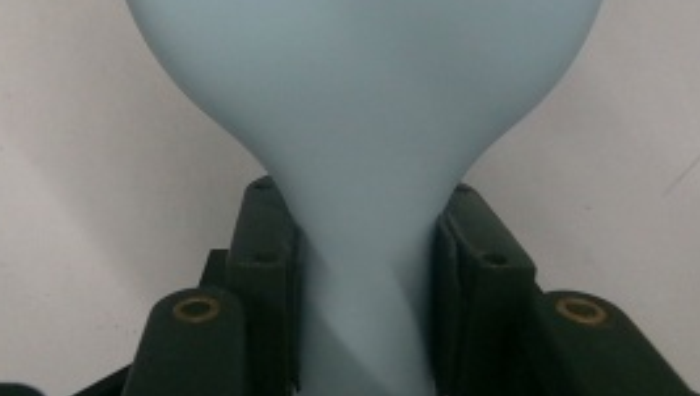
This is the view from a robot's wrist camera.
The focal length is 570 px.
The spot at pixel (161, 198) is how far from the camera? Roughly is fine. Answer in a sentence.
I'd say 0.14 metres.

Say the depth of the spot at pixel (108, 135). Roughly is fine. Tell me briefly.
0.15 metres.

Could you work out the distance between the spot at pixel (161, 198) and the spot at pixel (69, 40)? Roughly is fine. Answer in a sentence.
It's about 0.05 metres.

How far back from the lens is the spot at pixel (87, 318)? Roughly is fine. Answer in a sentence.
The depth is 0.14 metres.

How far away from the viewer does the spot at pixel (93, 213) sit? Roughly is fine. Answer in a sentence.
The depth is 0.14 metres.

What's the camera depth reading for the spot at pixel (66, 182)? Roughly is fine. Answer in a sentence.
It's about 0.14 metres away.

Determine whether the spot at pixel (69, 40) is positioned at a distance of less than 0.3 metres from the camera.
yes

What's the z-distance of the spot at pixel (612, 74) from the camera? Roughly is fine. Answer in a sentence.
The depth is 0.16 metres.

